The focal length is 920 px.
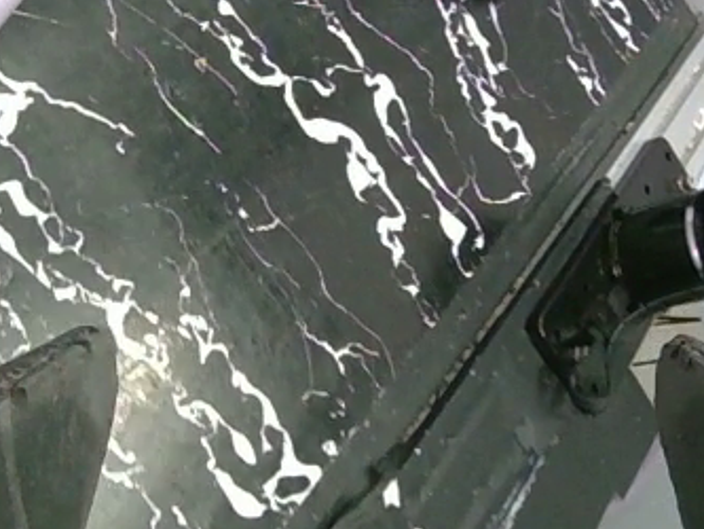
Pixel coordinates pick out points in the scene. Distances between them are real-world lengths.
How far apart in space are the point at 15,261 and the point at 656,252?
0.336m

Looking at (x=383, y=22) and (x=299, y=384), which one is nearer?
(x=299, y=384)

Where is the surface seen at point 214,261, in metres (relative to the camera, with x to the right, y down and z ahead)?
(-0.055, -0.002, 0.377)

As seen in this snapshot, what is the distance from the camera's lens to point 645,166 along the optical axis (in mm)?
581

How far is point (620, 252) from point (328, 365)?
209 millimetres

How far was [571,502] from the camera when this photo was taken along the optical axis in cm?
47.9

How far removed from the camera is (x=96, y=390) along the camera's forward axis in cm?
14.3

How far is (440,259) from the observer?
0.457m

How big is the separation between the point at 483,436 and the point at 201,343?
16.1cm

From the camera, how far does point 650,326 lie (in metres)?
0.553

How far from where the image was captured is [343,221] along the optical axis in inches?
16.67

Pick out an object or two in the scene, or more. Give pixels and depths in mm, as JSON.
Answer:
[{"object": "table", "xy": [216, 144], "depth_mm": 388}]

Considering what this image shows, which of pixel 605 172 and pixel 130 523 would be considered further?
pixel 605 172

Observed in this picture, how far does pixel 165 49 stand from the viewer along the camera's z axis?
382 mm

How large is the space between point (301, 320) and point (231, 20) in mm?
137

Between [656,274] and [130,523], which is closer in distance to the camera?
[130,523]

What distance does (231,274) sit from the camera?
1.249ft

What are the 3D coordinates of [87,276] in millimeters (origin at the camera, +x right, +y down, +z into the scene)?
(-97, 4, 342)
